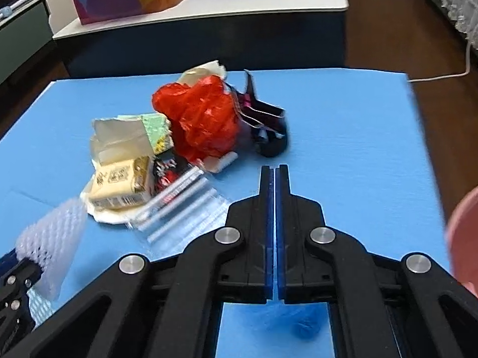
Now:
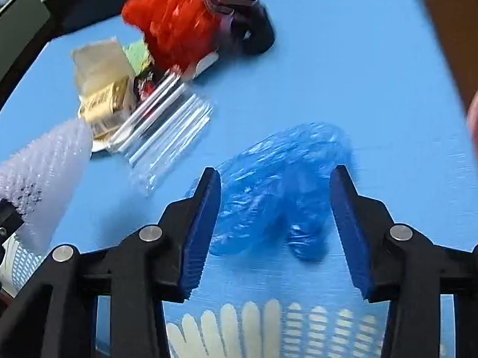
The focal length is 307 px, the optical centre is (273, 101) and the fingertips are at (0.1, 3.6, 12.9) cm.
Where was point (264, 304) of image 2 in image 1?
out of view
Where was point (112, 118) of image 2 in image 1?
[132, 196]
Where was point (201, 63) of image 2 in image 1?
[223, 160]
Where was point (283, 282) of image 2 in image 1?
[291, 357]
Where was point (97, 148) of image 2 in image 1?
[115, 221]
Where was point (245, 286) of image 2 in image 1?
out of view
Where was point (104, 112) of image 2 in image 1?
[124, 190]
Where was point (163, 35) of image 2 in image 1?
[193, 132]
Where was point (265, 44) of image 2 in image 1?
[280, 148]
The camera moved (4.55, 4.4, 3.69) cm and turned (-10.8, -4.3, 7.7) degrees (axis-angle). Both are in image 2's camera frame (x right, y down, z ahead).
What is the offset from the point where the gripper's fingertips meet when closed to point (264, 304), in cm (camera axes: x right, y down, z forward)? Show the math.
In image 1: out of view, so can't triangulate
Depth by eye ~ 15.8 cm
Right of the camera ~ -0.6 cm
Down from the camera ~ 12.4 cm
From the fingertips = (right, down, depth) - fingertips = (-0.6, 12.4, 15.8) - (0.1, 3.6, 12.9) = (-0.7, 8.8, 2.9) cm
Would the fingertips close on that exact spot? no
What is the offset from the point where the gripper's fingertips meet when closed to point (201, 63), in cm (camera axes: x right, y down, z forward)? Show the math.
In image 1: (223, 160)
Lens distortion: small
With the camera's turn undone = (223, 160) rotated by (10.8, 4.3, -7.7) degrees = (251, 106)
Disparity in x = 251 - 201 = 50 px
Pixels from centre = 251 - 273 = -22 px
Depth = (focal length * move right - pixels from centre * move ahead) / disparity = (307 * 4.55 - (-22) * 3.69) / 50 = (1396.85 - (-81.18)) / 50 = 1478.03 / 50 = 29.6 cm
Right of the camera ~ -7.1 cm
Down from the camera ~ -3.8 cm
From the fingertips = (right, down, depth) - fingertips = (-7.1, -3.8, 29.6) - (0.1, 3.6, 12.9) = (-7.2, -7.4, 16.7) cm
Would the fingertips close on that exact spot? no
